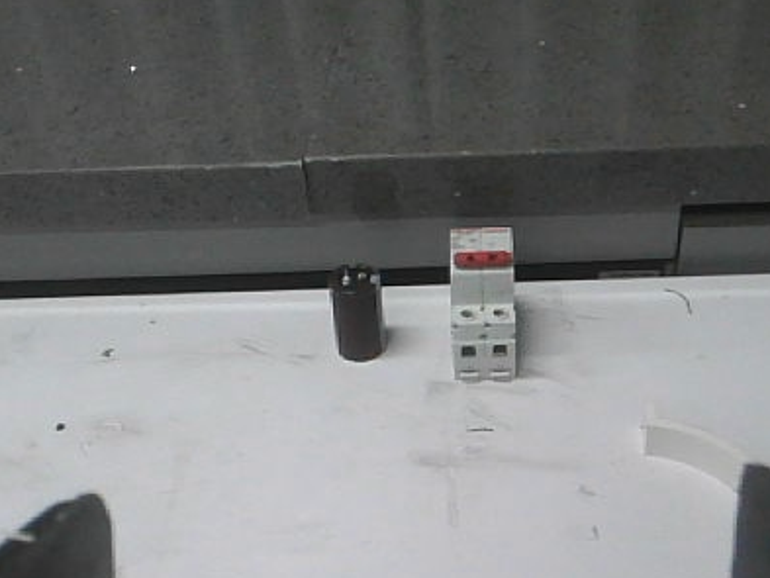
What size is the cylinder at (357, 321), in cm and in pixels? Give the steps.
True size: about 5.7 cm
Edges: (354, 266), (360, 360)
Apparent size = sqrt((360 - 354)^2 + (360 - 266)^2) = 94 px
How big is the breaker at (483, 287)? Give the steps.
True size: about 8.4 cm
Edges: (483, 228), (483, 379)
Apparent size = 379 - 228 = 151 px
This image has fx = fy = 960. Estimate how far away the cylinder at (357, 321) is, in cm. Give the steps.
Depth = focal length * true size / apparent size = 960 * 5.7 / 94 = 58.2 cm
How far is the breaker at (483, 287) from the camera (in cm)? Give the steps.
Depth = focal length * true size / apparent size = 960 * 8.4 / 151 = 53.4 cm
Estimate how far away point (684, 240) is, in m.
0.60
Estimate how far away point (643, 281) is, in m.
0.61
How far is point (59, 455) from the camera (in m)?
0.52
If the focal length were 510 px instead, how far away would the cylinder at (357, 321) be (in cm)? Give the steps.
Depth = focal length * true size / apparent size = 510 * 5.7 / 94 = 30.9 cm
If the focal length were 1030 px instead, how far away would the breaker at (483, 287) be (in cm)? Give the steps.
Depth = focal length * true size / apparent size = 1030 * 8.4 / 151 = 57.3 cm
